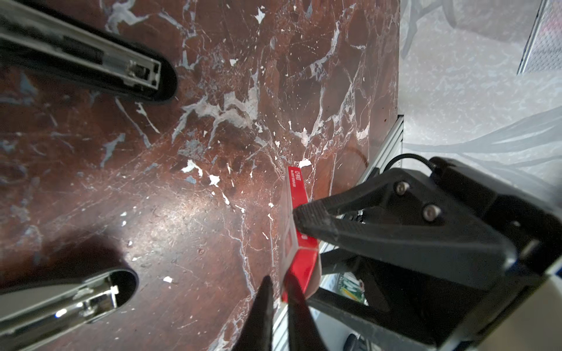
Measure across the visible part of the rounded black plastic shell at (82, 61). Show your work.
Actual size ~ 2.3 cm
Endpoints: (76, 81), (93, 29)
Size in pixels = sqrt((93 - 76)**2 + (81 - 29)**2) = 55 px
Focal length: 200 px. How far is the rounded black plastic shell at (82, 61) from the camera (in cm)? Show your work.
Depth = focal length * actual size / size in pixels = 200 * 2.3 / 55 = 8.4 cm
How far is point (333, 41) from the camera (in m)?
0.265
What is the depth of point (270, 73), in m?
0.196
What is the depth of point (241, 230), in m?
0.207
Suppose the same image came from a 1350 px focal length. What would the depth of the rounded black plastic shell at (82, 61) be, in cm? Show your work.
Depth = focal length * actual size / size in pixels = 1350 * 2.3 / 55 = 56.5 cm
